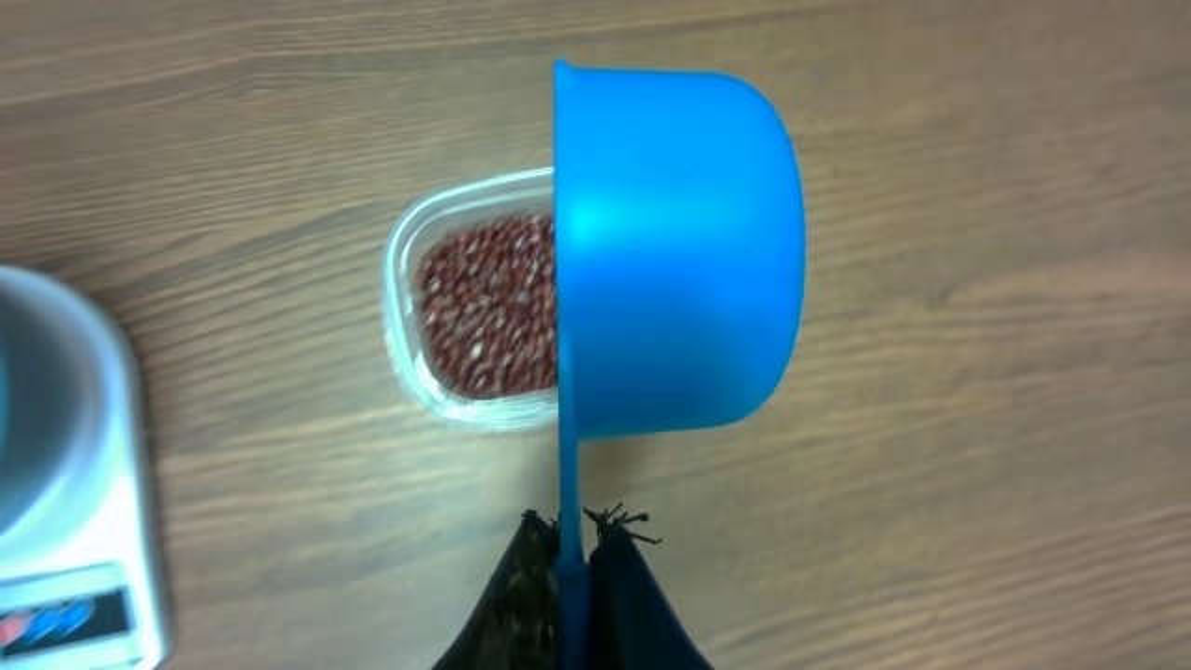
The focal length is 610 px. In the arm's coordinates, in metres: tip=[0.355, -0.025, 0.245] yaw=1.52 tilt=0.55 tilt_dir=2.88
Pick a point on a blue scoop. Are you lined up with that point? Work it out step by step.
Blue scoop: pixel (680, 231)
Going straight down, the gripper lands at: (534, 439)
Error right in the image: about 0.012 m
Error up in the image: about 0.050 m
Image right, in the arm's axes = (cos(yaw), sin(yaw)) = (cos(1.52), sin(1.52)) = (0.051, 0.999)
Image up, in the arm's axes = (-sin(yaw), cos(yaw)) = (-0.999, 0.051)
Move = error right * image right + error up * image up = 0.012 * (0.051, 0.999) + 0.050 * (-0.999, 0.051) = (-0.049, 0.015) m
Goal = tip + move = (0.355, -0.025) + (-0.049, 0.015) = (0.306, -0.010) m
Length of the move = sqrt((-0.049)^2 + 0.015^2) = 0.051 m
Lined up (within 0.02 m)? 0.051 >= 0.02, so no
